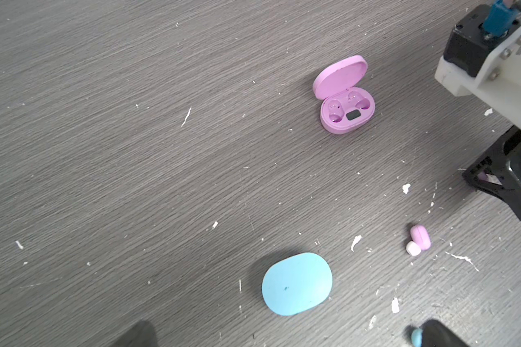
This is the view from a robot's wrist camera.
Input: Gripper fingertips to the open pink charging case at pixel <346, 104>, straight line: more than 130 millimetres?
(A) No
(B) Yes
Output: (B) Yes
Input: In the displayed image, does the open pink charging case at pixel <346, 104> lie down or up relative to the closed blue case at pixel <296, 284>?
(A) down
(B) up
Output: (B) up
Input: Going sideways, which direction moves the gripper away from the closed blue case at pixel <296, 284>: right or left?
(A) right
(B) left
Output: (B) left
